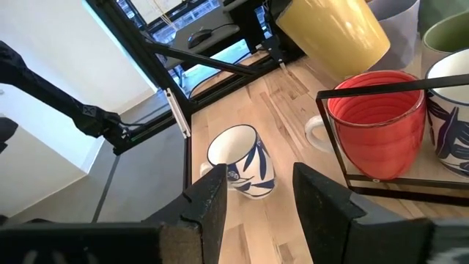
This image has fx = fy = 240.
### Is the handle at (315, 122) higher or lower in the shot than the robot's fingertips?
The handle at (315, 122) is higher in the shot.

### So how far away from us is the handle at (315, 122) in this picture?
Estimated at 269 mm.

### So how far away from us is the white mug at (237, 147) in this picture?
Estimated at 384 mm.

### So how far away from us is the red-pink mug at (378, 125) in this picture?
Estimated at 210 mm.

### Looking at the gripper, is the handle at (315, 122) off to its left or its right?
Looks like right.

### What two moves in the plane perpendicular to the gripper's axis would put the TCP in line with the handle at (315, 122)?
The sideways and vertical offset from the gripper's axis to the handle at (315, 122) is 76 mm to the right and 28 mm down.

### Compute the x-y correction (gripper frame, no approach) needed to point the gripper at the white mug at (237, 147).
It's 14 mm to the left and 103 mm down.

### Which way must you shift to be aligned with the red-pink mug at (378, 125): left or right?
Right, I think.

